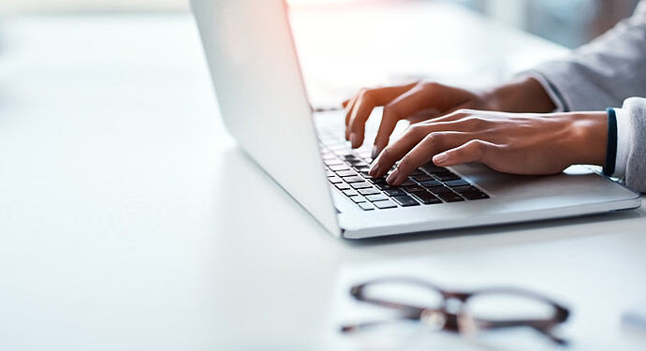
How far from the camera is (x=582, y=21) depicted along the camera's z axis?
3.69 m

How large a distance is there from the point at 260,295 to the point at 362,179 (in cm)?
25

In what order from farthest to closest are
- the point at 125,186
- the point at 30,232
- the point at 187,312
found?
the point at 125,186 → the point at 30,232 → the point at 187,312

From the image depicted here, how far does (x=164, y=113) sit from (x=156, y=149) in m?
0.22

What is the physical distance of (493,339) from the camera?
538 mm

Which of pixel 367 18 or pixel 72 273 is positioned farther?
pixel 367 18

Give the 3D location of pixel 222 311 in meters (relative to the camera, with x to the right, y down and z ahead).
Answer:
(-0.07, 0.10, 0.60)

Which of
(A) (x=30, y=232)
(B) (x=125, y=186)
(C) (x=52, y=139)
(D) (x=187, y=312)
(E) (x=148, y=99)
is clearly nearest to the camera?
(D) (x=187, y=312)

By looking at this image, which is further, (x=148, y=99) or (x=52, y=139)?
(x=148, y=99)

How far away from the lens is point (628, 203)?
77 centimetres

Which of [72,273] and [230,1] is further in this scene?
[230,1]

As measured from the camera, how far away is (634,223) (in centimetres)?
76

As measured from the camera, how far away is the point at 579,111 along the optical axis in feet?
3.19

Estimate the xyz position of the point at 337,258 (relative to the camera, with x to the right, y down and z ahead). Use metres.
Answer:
(0.01, 0.07, 0.69)

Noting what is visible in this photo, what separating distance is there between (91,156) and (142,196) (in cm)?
20

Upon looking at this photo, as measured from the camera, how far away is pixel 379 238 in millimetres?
723

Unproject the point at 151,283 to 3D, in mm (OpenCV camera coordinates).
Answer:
(-139, 87, 652)

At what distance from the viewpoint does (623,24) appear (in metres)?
1.28

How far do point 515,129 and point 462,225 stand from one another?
0.19 m

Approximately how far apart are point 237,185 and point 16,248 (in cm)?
26

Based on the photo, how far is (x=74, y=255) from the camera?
72 centimetres

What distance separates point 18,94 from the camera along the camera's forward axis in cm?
142

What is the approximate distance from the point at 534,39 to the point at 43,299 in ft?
4.97
